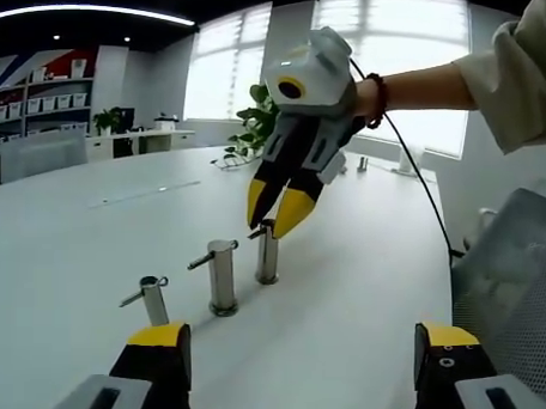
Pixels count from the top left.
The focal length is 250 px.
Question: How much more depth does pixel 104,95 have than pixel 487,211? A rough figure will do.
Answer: Roughly 267 centimetres

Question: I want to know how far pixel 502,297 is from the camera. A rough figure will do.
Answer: Roughly 17 centimetres

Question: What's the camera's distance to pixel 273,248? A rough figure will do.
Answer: Roughly 24 centimetres

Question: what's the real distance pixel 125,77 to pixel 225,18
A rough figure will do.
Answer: Roughly 251 centimetres

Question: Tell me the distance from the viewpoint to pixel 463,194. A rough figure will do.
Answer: Roughly 184 centimetres

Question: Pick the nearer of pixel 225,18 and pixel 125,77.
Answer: Pixel 225,18

